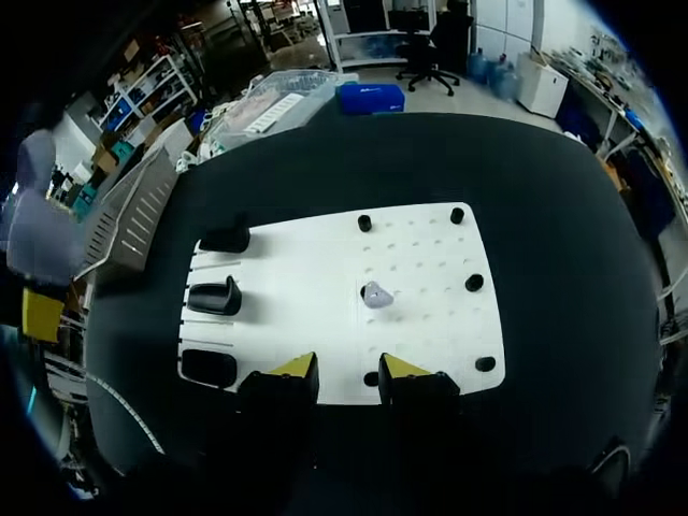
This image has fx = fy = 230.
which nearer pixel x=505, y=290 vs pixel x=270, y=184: pixel x=505, y=290
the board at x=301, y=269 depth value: 187 millimeters
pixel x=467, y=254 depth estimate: 167 millimeters
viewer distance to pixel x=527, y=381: 124 millimeters
